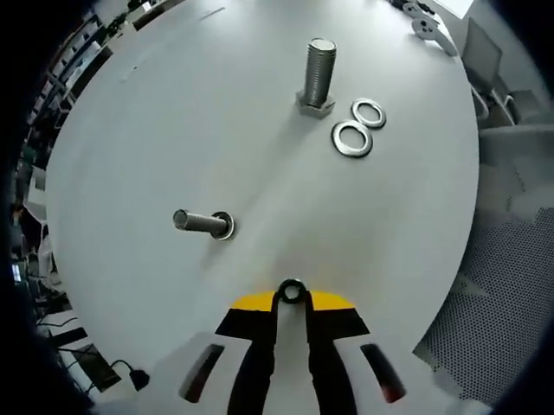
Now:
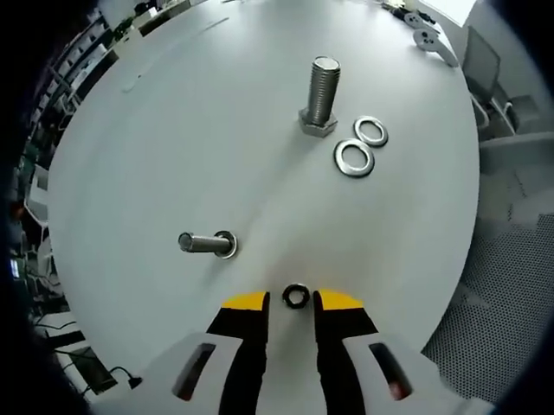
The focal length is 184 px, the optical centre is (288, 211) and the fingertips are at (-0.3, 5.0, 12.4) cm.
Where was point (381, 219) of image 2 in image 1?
[379, 199]
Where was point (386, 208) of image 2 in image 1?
[385, 189]
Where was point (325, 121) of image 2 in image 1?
[323, 102]
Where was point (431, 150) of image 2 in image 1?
[431, 134]
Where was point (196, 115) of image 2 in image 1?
[195, 102]
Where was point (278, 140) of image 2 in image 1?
[276, 122]
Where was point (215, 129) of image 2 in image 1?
[214, 114]
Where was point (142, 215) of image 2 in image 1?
[141, 202]
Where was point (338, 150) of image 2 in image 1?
[335, 131]
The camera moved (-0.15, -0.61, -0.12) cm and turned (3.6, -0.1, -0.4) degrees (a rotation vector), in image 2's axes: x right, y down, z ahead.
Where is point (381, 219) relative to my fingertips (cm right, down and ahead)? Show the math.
Same point in image 1: (379, 199)
Lens distortion: small
With the camera's turn undone = (379, 199) rotated by (-3.6, 0.1, 0.4) degrees = (379, 211)
Disparity in y = 211 - 219 = -8 px, too small to triangulate
Depth by eye: about 13.2 cm
Right of the camera: about 7.3 cm
Down from the camera: about 0.6 cm
Offset = (right, down, depth) - fingertips = (7.3, 0.6, 13.2) - (-0.3, 5.0, 12.4) = (7.6, -4.4, 0.8) cm
Is that point where the fingertips would close? no
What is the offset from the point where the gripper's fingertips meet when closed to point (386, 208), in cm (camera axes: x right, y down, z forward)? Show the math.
Same point in image 1: (385, 189)
Lens distortion: small
With the camera's turn undone = (385, 189) rotated by (-3.6, 0.1, 0.4) degrees = (385, 201)
Disparity in y = 201 - 208 = -7 px, too small to triangulate
Depth by eye: about 13.3 cm
Right of the camera: about 7.9 cm
Down from the camera: about -0.2 cm
Offset = (right, down, depth) - fingertips = (7.9, -0.2, 13.3) - (-0.3, 5.0, 12.4) = (8.2, -5.2, 0.9) cm
Is that point where the fingertips would close? no
